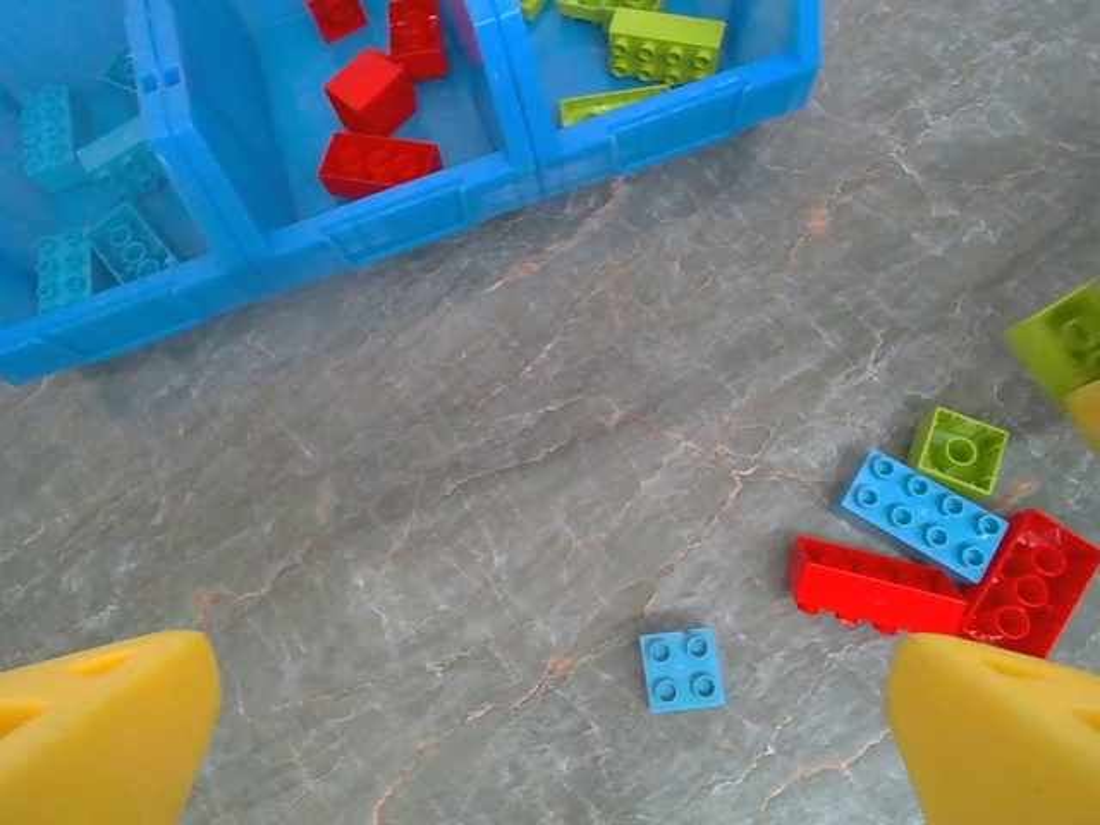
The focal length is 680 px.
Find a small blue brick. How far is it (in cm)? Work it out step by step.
Location: (683, 667)
Edges: (677, 631), (688, 709)
Size in pixels = √((688 − 677)² + (709 − 631)²) = 79 px
True size ≈ 3.2 cm
Distance from the camera = focal length × true size ÷ size in pixels = 680 × 3.2 ÷ 79 = 27.5 cm
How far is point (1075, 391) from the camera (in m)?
0.28
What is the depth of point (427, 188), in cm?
33.8
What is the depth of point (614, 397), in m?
0.35
